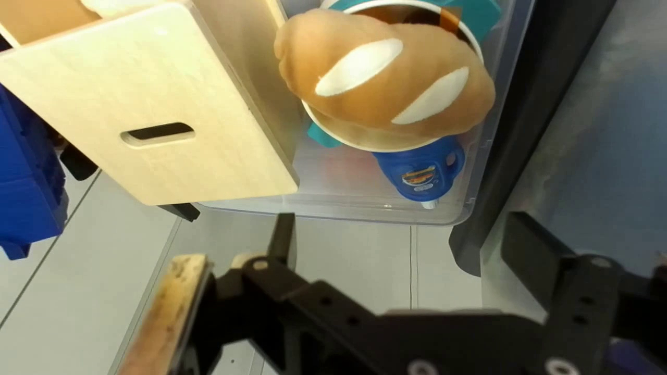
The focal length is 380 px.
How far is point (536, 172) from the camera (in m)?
0.42
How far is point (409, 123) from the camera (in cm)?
22.1
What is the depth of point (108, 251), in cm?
114.9
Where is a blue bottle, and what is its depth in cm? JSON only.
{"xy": [418, 171], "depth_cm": 34.8}
